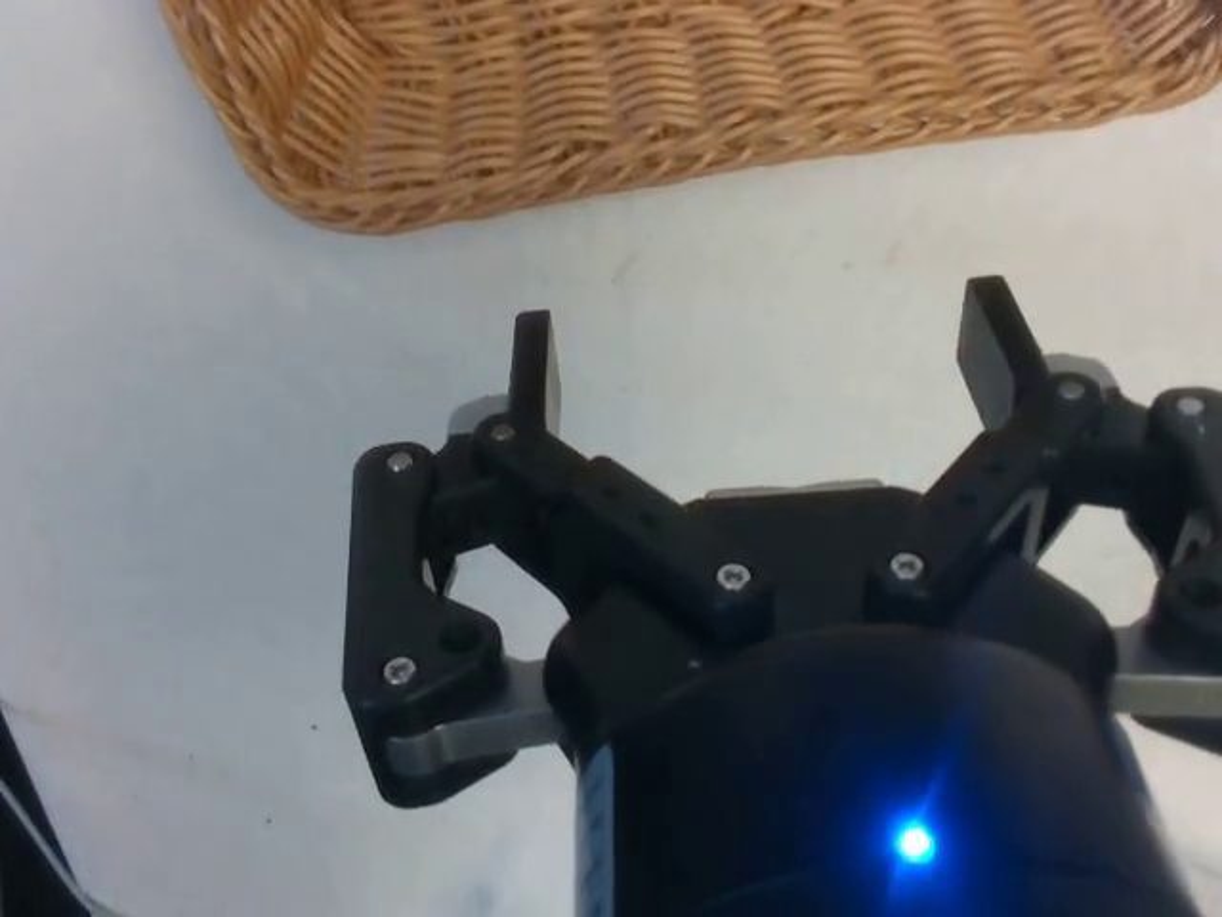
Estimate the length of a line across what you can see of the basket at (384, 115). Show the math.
Physical size ≈ 25.4 cm
Edges: (220, 116), (1119, 116)
Size in pixels = 1119 - 220 = 899 px
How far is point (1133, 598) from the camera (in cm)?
53.2
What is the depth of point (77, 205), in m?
0.42
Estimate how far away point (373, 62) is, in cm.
36.8
